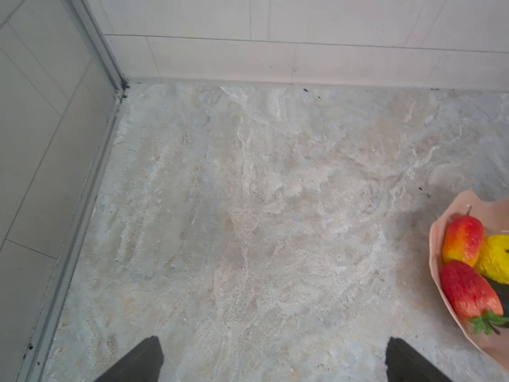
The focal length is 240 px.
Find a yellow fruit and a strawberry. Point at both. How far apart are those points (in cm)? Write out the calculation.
Yellow fruit: at (504, 264), depth: about 33.5 cm
Strawberry: at (471, 295), depth: about 31.0 cm
Offset across the image: about 7.4 cm
Depth offset = 33.5 - 31.0 = 2.5 cm
Straight-line distance = sqrt(offset across the image^2 + depth offset^2) = sqrt(7.4^2 + 2.5^2) = 7.8 cm
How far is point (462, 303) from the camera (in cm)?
31.3
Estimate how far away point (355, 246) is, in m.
0.378
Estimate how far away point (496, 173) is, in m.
0.462
